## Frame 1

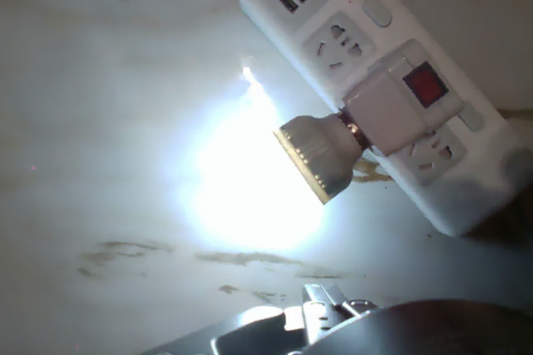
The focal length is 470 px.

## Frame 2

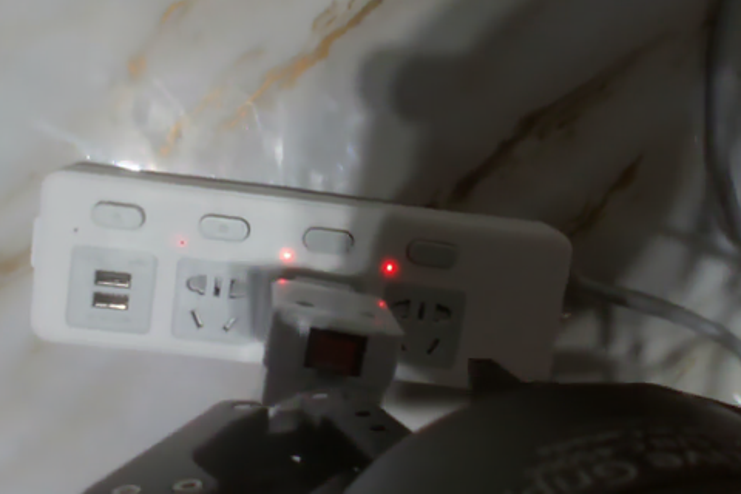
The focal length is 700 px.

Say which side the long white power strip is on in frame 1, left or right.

right

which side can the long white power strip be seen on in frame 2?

left

